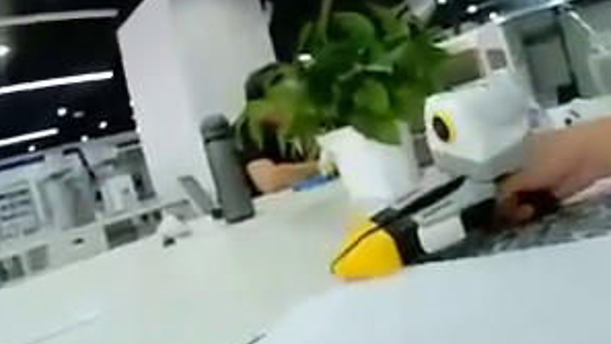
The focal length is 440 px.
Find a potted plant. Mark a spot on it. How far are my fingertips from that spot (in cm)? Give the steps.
Where the fingertips would meet: at (300, 337), depth ≈ 12.4 cm
Potted plant: at (354, 91), depth ≈ 66.9 cm
Forward = object depth - fingertip depth = 66.9 - 12.4 = 54.5 cm
Right of the fingertips ≈ 7.3 cm
Down from the fingertips ≈ -17.1 cm
Straight-line distance = sqrt(forward^2 + right^2 + down^2) = sqrt(54.5^2 + 7.3^2 + (-17.1)^2) = 57.6 cm
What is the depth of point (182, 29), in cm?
348.9
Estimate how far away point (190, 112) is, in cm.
346.2
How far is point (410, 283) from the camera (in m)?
0.303
